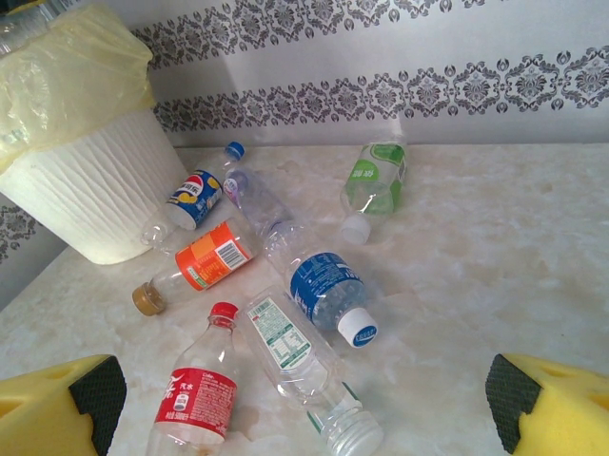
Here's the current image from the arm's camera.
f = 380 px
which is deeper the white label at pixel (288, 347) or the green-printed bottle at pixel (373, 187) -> The green-printed bottle.
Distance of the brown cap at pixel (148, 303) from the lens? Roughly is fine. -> 45 cm.
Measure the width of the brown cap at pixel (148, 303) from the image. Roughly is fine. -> 3 cm.
